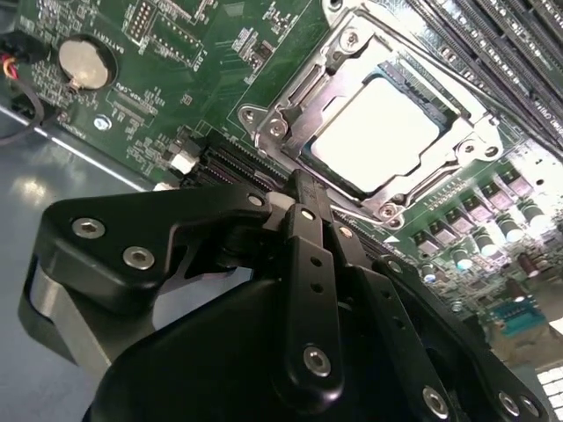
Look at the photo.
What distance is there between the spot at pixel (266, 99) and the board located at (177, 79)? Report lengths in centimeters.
4 cm
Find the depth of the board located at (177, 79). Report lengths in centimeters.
15 cm
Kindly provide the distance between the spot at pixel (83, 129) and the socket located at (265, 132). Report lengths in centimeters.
9 cm
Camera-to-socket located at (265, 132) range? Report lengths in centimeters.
16 cm
